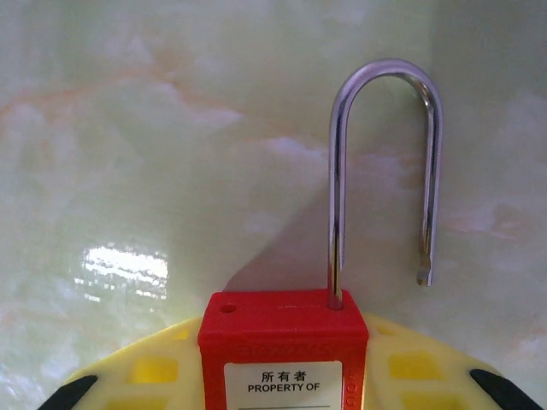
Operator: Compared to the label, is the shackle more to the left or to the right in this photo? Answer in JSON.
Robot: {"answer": "right"}
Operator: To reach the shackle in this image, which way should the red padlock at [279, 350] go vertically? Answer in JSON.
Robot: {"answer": "up"}
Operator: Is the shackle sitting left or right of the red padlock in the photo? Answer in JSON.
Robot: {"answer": "right"}
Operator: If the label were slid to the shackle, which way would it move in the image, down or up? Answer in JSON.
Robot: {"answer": "up"}
